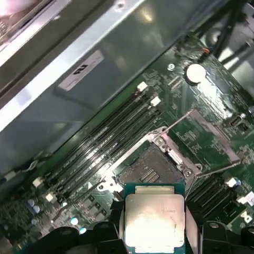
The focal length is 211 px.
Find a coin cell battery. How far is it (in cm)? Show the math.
Location: (196, 71)
Endpoints: (187, 65), (201, 82)
Size in pixels = √((201 − 187)² + (82 − 65)²) = 22 px
True size ≈ 2.3 cm
Distance = focal length × true size / size in pixels = 211 × 2.3 / 22 = 22.1 cm
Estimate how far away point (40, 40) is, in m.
0.082
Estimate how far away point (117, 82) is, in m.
0.198
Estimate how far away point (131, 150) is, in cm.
23.1
